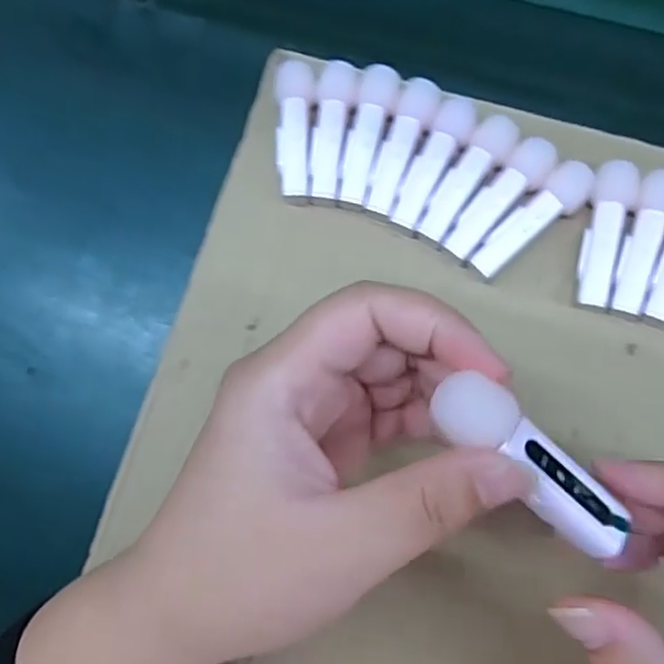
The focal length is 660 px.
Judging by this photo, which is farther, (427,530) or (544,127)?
(544,127)

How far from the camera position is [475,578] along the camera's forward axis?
0.275m

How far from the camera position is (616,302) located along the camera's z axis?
275 millimetres

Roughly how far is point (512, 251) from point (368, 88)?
9.7 centimetres

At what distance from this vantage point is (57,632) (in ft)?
0.667

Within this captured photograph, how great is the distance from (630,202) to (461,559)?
6.59 inches

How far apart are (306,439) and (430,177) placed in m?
0.158

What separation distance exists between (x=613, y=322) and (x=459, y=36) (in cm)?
15.9

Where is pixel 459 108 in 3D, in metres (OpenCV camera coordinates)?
(0.056, -0.099, 0.291)

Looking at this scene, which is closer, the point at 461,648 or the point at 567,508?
the point at 567,508

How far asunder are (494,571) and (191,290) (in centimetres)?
18.1

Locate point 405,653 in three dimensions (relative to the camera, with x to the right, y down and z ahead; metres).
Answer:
(0.031, 0.135, 0.275)

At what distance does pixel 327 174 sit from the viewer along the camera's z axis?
293 millimetres

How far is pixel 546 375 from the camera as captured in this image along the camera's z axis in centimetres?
29.1

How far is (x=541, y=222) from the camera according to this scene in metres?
0.281

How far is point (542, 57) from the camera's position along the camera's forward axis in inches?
12.56

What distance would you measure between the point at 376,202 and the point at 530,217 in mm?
67

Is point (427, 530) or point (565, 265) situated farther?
point (565, 265)

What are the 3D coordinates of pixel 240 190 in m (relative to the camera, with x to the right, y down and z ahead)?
(-0.043, -0.067, 0.308)

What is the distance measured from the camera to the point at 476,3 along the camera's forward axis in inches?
12.77

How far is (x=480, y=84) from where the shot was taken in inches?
12.74
